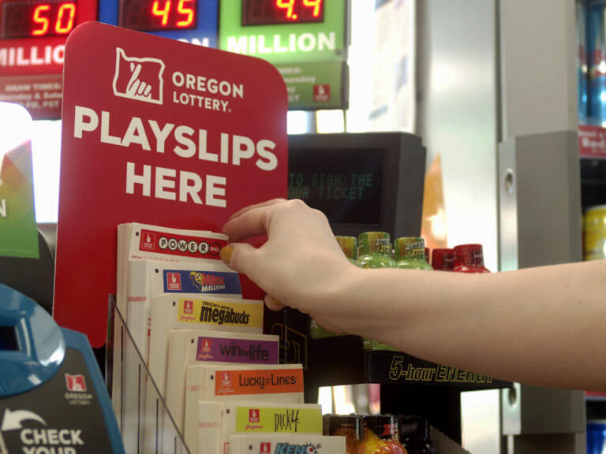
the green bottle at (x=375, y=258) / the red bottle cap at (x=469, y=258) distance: 0.108 m.
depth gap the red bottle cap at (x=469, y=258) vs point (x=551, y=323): 0.275 m.
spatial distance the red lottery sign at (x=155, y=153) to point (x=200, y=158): 0.040 m.
